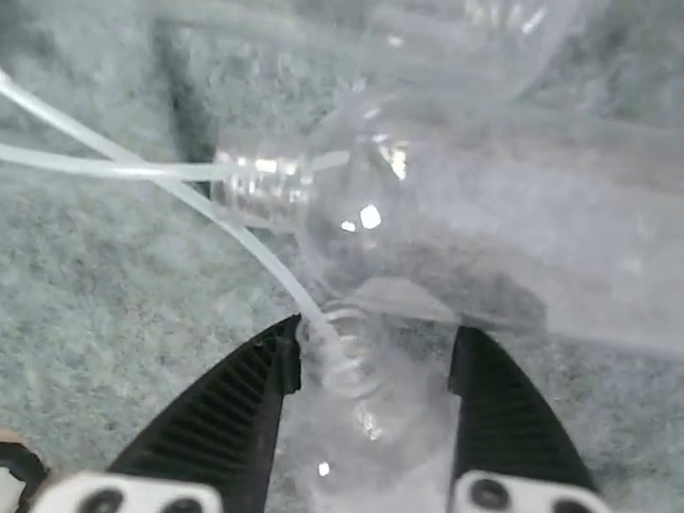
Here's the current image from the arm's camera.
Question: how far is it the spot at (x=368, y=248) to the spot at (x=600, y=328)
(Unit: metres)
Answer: I get 0.067 metres.

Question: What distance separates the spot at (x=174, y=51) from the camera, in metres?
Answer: Its depth is about 0.102 metres.

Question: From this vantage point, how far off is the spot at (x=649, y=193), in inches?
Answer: 4.4 inches, roughly.

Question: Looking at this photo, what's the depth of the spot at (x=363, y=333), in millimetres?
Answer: Around 130 millimetres.

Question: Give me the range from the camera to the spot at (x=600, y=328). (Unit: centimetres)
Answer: That's 13.0 centimetres.

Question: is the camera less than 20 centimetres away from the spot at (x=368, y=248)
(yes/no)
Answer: Yes

